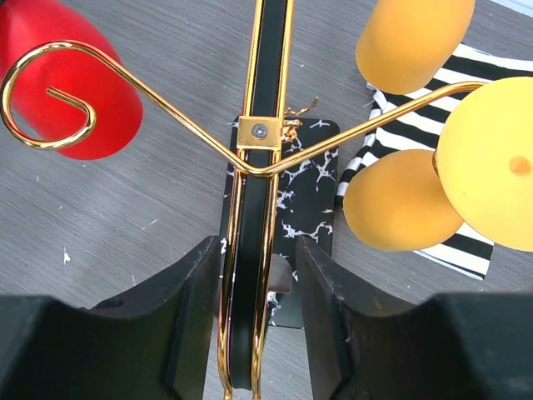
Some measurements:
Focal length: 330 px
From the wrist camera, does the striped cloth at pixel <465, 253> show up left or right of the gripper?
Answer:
Right
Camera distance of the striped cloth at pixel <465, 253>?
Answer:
Approx. 39.6 centimetres
